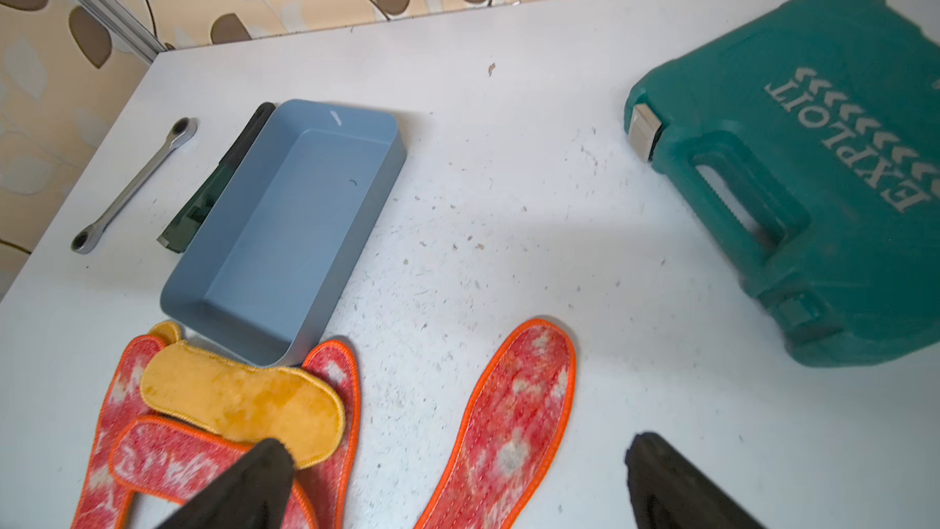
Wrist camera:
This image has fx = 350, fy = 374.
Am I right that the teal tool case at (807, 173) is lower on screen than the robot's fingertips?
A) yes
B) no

B)

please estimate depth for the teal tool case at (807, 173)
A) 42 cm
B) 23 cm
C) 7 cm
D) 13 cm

B)

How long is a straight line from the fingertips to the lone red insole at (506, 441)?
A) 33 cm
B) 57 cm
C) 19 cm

C)

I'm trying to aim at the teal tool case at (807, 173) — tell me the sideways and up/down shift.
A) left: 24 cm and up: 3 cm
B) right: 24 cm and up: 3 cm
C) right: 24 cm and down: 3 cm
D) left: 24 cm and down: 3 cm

B)

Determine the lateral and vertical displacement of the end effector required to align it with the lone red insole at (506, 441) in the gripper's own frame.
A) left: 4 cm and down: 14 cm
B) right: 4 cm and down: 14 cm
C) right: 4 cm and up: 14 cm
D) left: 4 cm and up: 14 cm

B)

